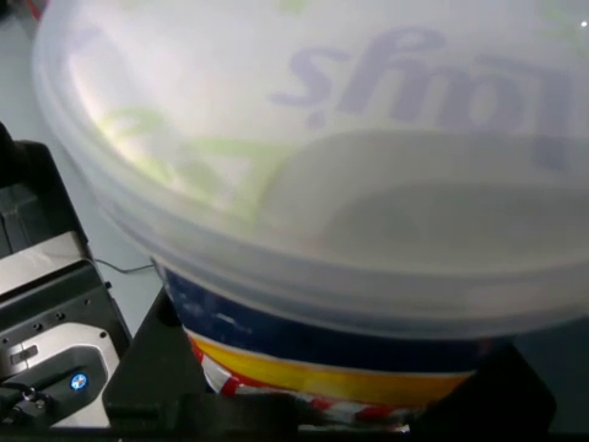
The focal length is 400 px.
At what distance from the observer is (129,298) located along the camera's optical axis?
128.3 centimetres

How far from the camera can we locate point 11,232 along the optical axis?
1.556ft

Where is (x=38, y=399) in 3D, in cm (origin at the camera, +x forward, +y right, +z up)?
(39.4, -26.0, -18.2)

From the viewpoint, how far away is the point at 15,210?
1.610 ft

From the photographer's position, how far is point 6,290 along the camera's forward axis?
0.433 metres

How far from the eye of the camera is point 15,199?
19.64 inches

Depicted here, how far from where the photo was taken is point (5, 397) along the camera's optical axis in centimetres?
38.2

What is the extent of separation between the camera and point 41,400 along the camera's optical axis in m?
0.394

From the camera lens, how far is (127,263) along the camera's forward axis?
1353mm

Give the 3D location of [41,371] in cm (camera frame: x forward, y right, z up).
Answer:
(40.4, -26.4, -15.7)

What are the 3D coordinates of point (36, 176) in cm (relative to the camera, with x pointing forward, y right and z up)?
(52.2, -34.8, 6.0)

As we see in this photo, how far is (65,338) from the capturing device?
421 mm
